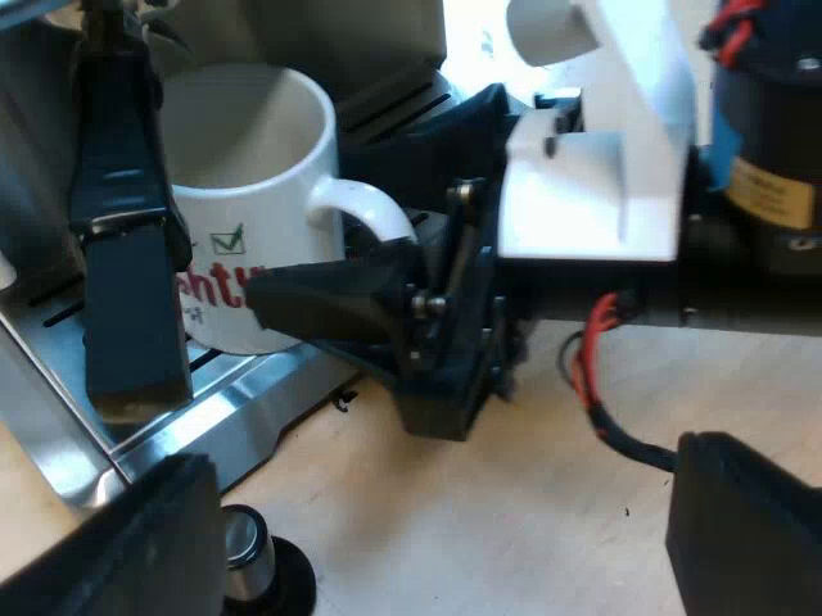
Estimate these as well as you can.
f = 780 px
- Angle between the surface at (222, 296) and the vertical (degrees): 2°
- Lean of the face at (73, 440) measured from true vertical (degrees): 82°
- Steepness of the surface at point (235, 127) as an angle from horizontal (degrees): 66°
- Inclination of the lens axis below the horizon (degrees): 50°
